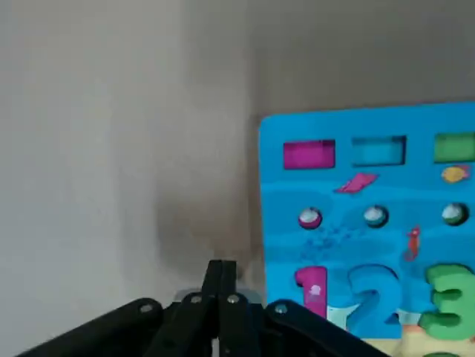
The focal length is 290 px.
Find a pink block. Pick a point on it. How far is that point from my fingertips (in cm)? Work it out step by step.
Where the fingertips would meet: pixel (223, 276), depth ≈ 15.6 cm
Pink block: pixel (302, 154), depth ≈ 14.3 cm
Ahead = object depth - fingertip depth = 14.3 - 15.6 = -1.3 cm
Right of the fingertips ≈ 4.0 cm
Down from the fingertips ≈ -6.5 cm
Total distance = √(ahead² + right² + down²) = √((-1.3)² + 4.0² + (-6.5)²) = 7.7 cm
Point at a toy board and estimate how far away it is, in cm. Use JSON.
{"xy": [368, 189], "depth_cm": 14.2}
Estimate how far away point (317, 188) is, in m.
0.145
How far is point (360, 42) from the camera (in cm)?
13.2
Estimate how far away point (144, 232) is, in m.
0.164
